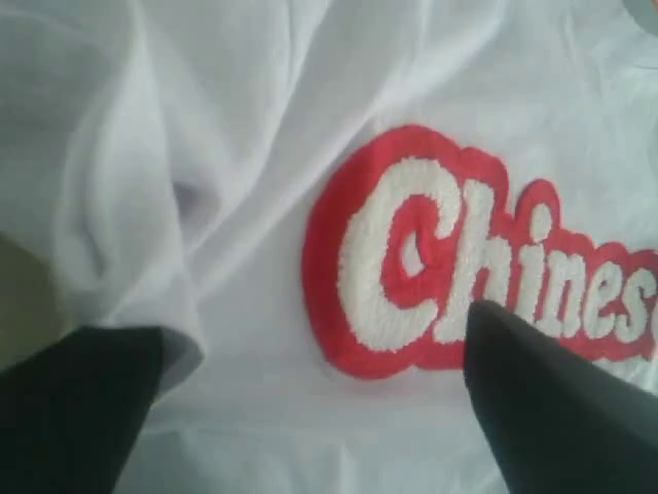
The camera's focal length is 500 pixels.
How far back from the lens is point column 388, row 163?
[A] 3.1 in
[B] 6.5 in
B

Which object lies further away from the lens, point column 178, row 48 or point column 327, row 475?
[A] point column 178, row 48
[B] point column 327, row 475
B

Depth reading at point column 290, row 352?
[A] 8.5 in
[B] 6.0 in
B

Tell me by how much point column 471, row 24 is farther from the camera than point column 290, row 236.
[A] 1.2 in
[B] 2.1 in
A

